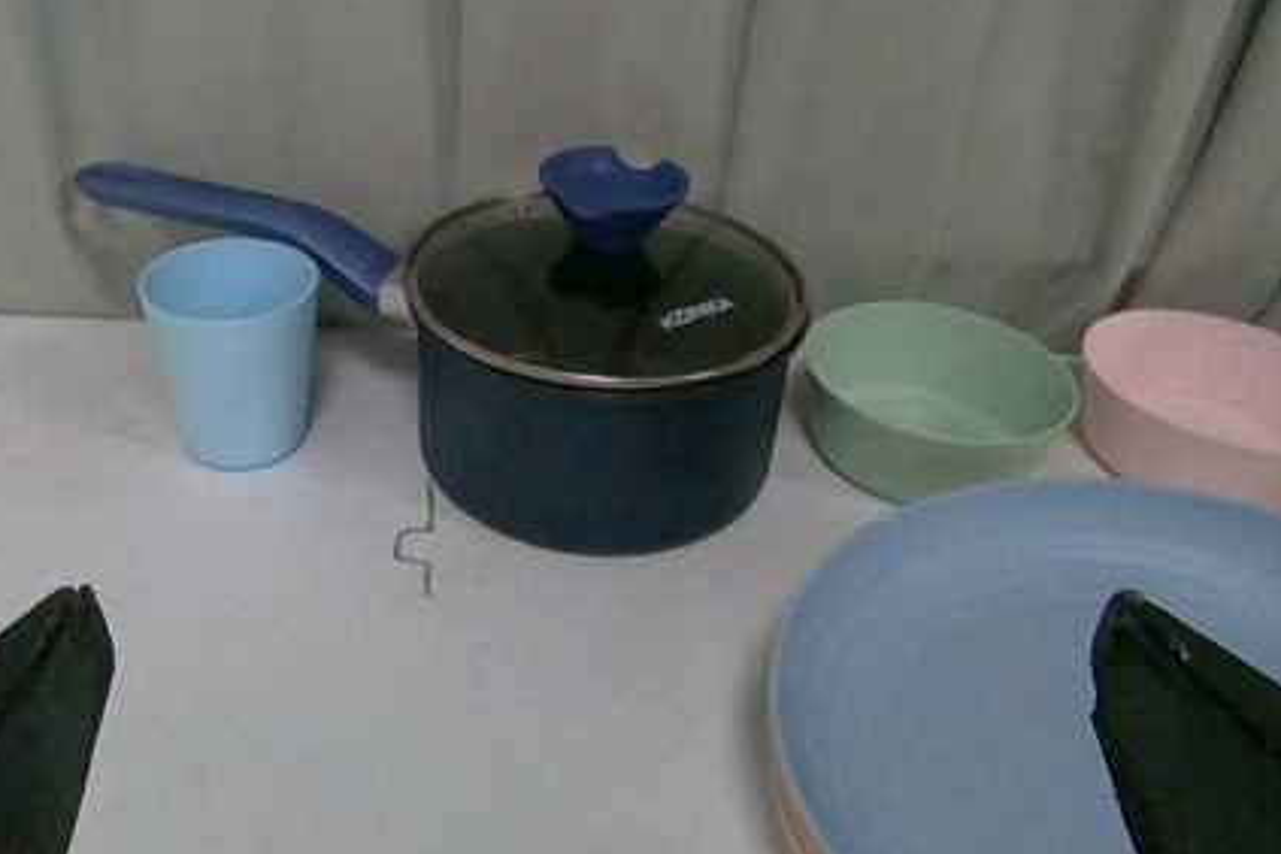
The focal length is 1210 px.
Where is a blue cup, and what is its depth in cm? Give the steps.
Location: (240, 389)
Edge pixels: (227, 240), (227, 467)
Span in pixels = 467 - 240 = 227 px
True span ≈ 10.2 cm
Distance from the camera = focal length × true span / span in pixels = 1210 × 10.2 / 227 = 54.4 cm
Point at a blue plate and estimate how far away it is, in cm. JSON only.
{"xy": [940, 764], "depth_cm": 39.6}
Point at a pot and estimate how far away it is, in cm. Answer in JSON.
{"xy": [604, 283], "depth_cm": 50.2}
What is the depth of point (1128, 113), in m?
0.555
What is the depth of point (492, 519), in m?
0.505
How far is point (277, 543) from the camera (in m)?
0.501
